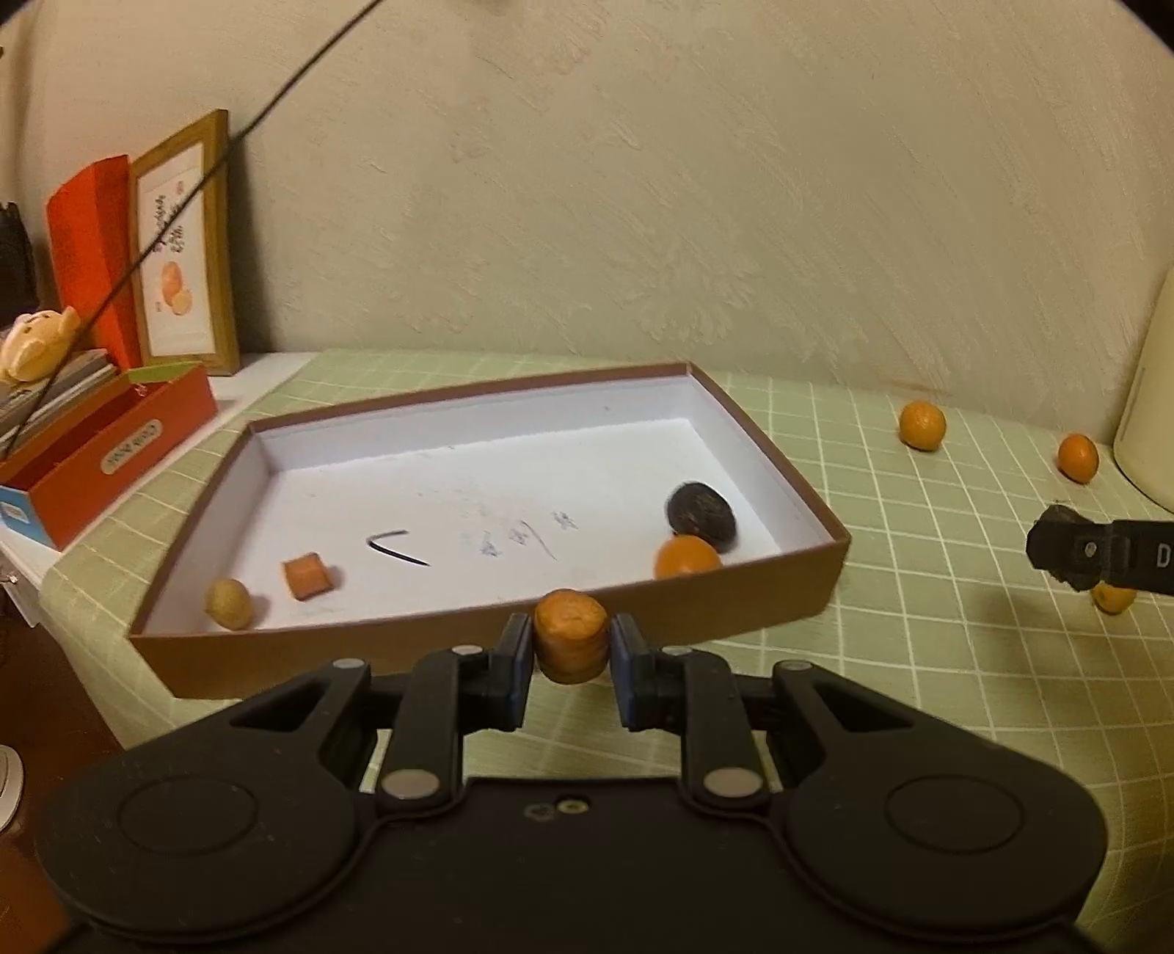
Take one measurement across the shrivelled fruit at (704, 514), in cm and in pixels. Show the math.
Actual size: about 3.9 cm
Opposite edges: (668, 499), (736, 527)
Size in pixels = sqrt((736 - 668)^2 + (527 - 499)^2) = 74 px
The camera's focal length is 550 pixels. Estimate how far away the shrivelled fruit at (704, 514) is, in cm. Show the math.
Distance = focal length * actual size / size in pixels = 550 * 3.9 / 74 = 29.0 cm
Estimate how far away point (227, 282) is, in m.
0.533
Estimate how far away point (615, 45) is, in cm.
35.5
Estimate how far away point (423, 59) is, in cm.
39.5
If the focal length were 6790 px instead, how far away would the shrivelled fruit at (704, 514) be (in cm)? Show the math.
Distance = focal length * actual size / size in pixels = 6790 * 3.9 / 74 = 357.9 cm
